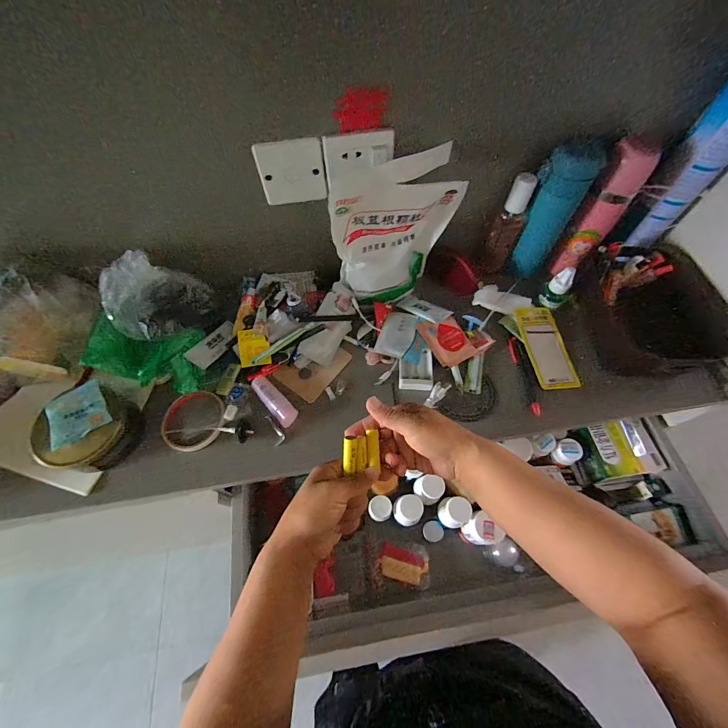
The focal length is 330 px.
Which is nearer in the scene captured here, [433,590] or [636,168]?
[636,168]

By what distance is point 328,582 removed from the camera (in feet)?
1.78

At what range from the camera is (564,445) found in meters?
0.59

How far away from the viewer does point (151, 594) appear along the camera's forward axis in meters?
1.33

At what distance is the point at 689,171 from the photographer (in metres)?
0.46

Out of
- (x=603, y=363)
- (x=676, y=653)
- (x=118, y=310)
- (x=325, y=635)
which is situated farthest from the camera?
(x=603, y=363)

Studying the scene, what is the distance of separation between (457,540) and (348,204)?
1.812 feet

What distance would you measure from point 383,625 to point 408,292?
0.54 metres

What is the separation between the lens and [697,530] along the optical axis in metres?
0.54

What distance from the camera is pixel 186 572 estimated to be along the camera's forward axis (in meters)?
1.27

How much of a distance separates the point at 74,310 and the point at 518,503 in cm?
60.5

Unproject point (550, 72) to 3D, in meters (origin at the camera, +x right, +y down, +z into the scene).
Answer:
(0.215, -0.337, 0.387)

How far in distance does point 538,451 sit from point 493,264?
33.9 cm

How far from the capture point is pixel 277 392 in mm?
474

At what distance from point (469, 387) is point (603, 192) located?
0.33 metres

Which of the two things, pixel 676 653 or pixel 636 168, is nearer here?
pixel 676 653

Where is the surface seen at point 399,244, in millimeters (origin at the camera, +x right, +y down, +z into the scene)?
(52, -176, 492)

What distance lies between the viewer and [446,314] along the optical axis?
0.53 meters

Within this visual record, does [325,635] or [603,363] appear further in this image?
[603,363]

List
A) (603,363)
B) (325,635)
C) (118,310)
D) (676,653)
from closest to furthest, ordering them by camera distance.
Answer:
1. (676,653)
2. (118,310)
3. (325,635)
4. (603,363)

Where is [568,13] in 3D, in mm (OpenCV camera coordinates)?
(215, -368, 352)

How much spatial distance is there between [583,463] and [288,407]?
54.3cm

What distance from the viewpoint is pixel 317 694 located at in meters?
0.45
